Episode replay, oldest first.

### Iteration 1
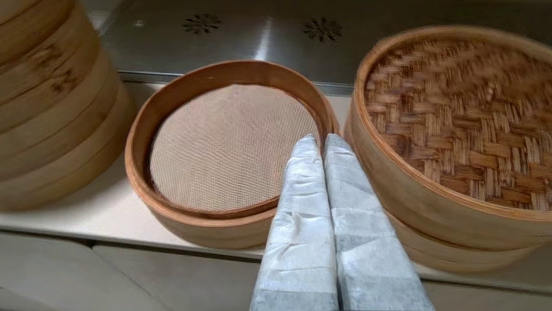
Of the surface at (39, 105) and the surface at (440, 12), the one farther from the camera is the surface at (440, 12).

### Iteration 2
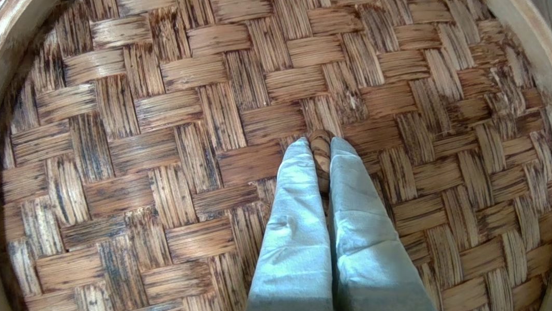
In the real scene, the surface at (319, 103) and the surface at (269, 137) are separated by three centimetres, point to point.

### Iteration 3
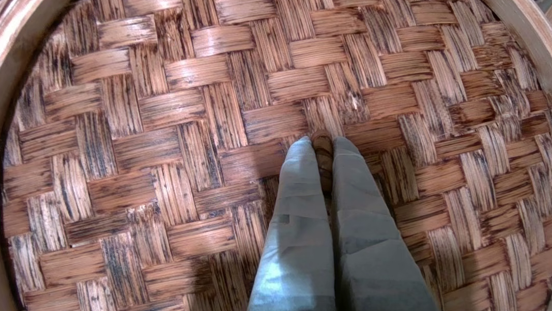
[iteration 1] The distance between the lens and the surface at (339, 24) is sixty-four centimetres.

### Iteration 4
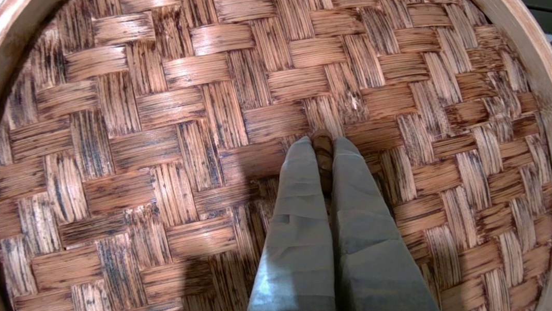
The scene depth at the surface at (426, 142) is fifteen centimetres.
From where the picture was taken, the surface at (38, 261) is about thirteen centimetres away.
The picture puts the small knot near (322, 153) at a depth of thirteen centimetres.
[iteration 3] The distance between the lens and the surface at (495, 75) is fifteen centimetres.
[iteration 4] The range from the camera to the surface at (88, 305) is thirteen centimetres.

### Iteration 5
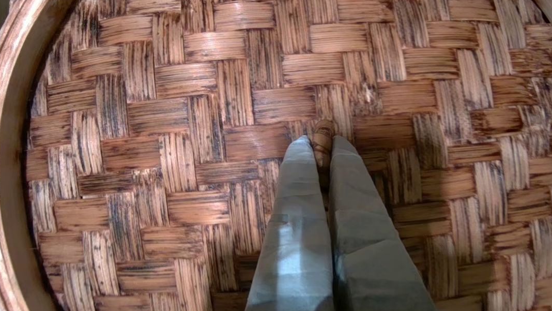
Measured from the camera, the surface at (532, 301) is fourteen centimetres away.
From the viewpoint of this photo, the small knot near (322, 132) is thirteen centimetres away.
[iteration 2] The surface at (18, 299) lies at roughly fourteen centimetres from the camera.
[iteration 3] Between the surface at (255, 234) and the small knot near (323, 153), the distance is four centimetres.

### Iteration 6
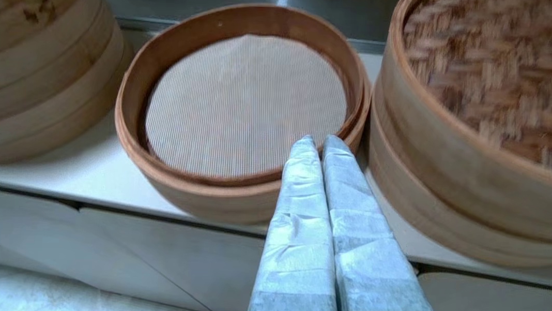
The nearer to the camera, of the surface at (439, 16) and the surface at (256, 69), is the surface at (439, 16).
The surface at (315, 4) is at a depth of fifty-three centimetres.
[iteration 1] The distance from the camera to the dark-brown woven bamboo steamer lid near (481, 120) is thirty-two centimetres.
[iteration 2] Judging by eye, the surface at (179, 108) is fifteen centimetres from the camera.
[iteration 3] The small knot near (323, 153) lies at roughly thirteen centimetres from the camera.
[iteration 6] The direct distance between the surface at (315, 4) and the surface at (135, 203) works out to forty centimetres.
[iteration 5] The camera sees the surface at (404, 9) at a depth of fourteen centimetres.
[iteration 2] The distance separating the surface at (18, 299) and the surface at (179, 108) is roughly ten centimetres.
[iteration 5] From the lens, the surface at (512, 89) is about fourteen centimetres away.
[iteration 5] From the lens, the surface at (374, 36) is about fourteen centimetres away.
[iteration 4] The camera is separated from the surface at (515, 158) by fifteen centimetres.
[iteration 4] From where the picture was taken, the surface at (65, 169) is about thirteen centimetres away.
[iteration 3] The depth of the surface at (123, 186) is thirteen centimetres.
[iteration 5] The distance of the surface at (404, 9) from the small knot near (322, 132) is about six centimetres.
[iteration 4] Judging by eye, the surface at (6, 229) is thirteen centimetres from the camera.
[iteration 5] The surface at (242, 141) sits fourteen centimetres from the camera.
